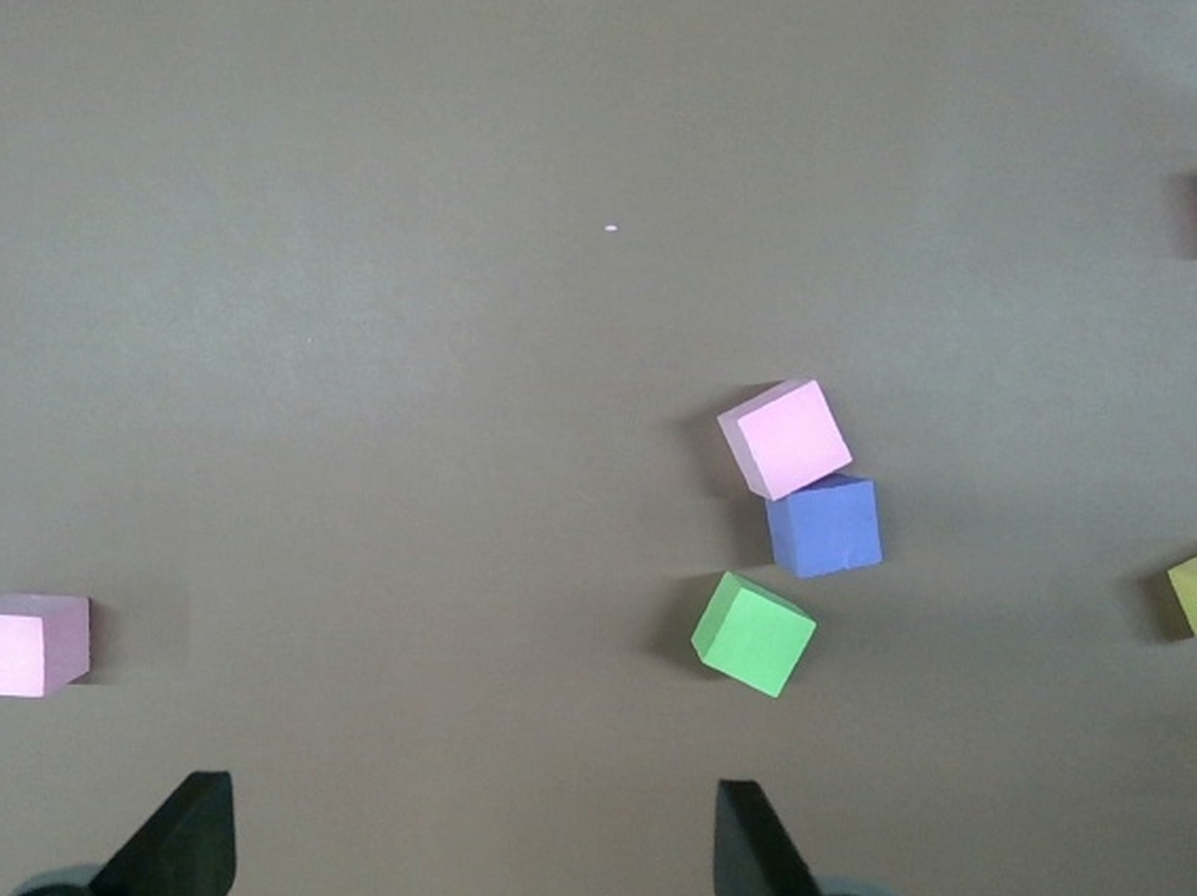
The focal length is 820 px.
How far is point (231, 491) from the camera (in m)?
0.62
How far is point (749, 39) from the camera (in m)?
0.57
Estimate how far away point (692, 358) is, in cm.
60.4
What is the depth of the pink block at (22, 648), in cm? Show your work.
Real span ≈ 7.7 cm
Endpoints: (22, 594), (22, 696)
Apparent span = 696 - 594 = 102 px
Distance = focal length × real span / apparent span = 820 × 7.7 / 102 = 61.9 cm
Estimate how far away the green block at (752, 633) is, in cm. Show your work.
Real span ≈ 6.4 cm
Endpoints: (732, 675), (773, 594)
Apparent span = √((773 - 732)² + (675 - 594)²) = 91 px
Distance = focal length × real span / apparent span = 820 × 6.4 / 91 = 57.7 cm
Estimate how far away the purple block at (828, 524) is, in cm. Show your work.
Real span ≈ 7.0 cm
Endpoints: (773, 535), (877, 516)
Apparent span = √((877 - 773)² + (535 - 516)²) = 106 px
Distance = focal length × real span / apparent span = 820 × 7.0 / 106 = 54.2 cm
